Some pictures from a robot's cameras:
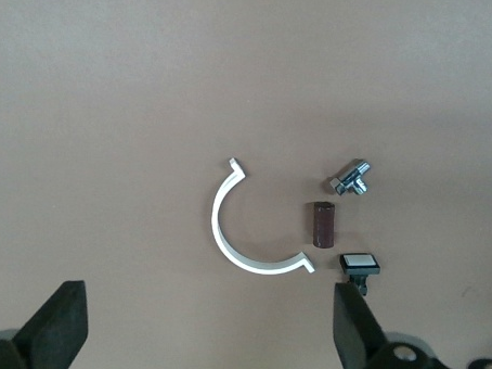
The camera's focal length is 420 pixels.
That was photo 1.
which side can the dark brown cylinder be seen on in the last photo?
right

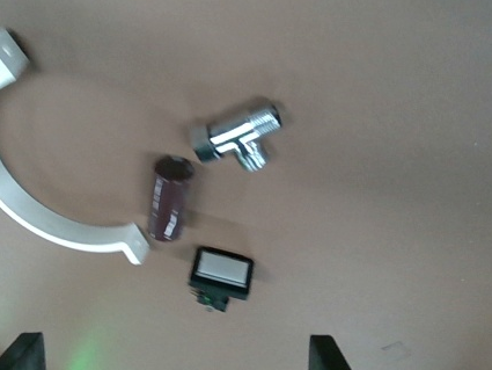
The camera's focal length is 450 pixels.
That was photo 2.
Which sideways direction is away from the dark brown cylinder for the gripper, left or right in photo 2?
right

